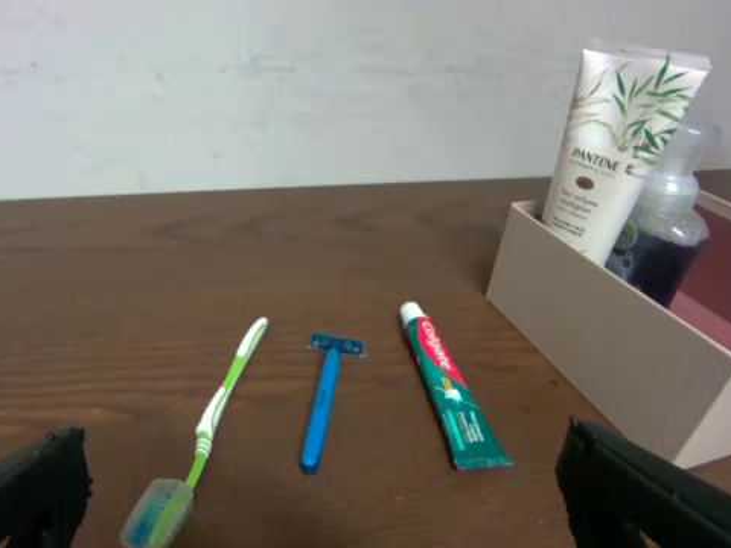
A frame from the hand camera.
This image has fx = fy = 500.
Prompt: On a centred gripper, which side is a bumper pad against the white tube least needed, left or right?
Response: Left.

Prompt: After a horizontal flip of this photo, the gripper would be on which side of the white tube: right or left?
Response: Right.

